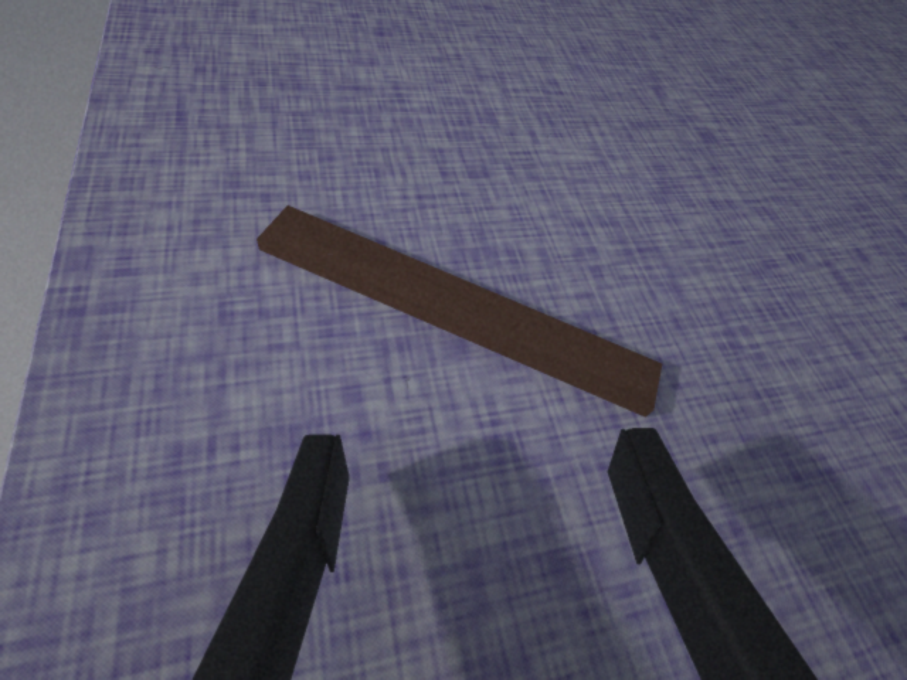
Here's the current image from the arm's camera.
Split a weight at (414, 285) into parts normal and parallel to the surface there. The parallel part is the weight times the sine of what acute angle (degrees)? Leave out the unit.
0

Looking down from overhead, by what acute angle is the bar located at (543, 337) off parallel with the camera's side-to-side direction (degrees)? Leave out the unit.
22

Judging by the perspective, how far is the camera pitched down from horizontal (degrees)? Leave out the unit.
57

